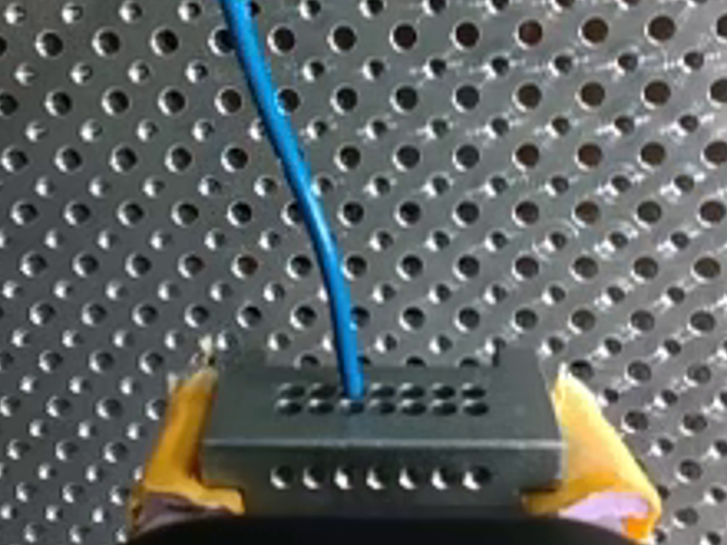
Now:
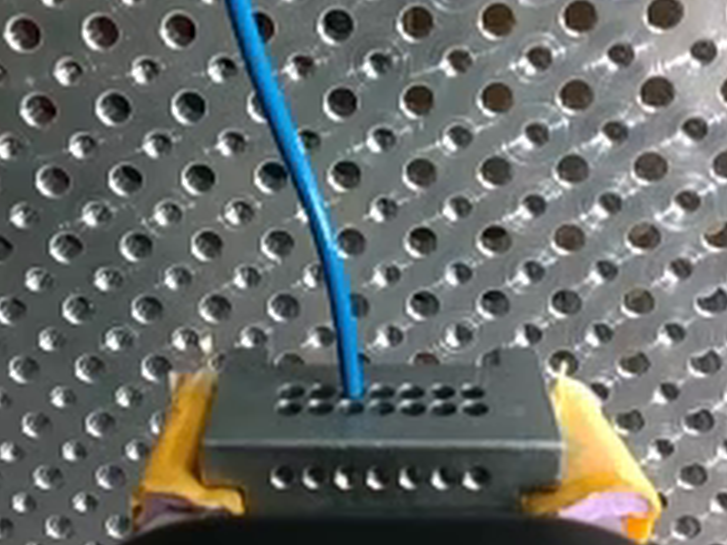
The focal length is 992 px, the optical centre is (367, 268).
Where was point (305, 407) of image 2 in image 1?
on the gripper
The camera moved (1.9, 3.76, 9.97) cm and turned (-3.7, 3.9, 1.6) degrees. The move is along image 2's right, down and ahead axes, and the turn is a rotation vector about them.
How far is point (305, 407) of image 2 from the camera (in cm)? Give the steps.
Same point in image 1: it moves with the camera, so can't triangulate
Estimated depth ≈ 11.6 cm
